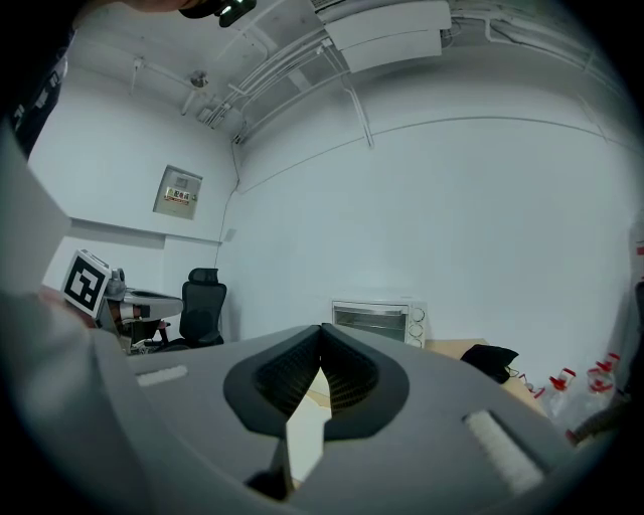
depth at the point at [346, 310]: 63cm
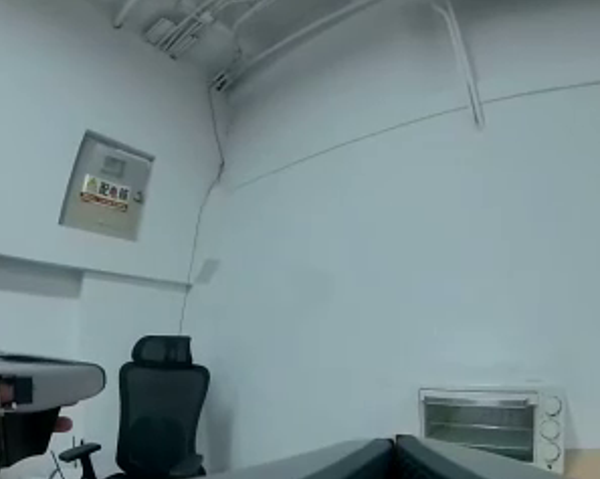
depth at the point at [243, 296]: 179cm
